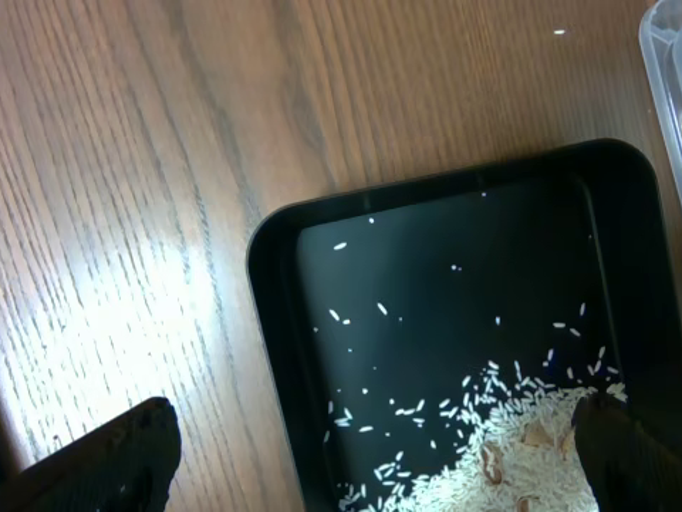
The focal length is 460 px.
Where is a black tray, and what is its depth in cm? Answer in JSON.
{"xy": [546, 225], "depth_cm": 24.3}
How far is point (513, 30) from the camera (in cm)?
24.0
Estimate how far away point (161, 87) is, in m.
0.224
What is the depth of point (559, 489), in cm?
24.4
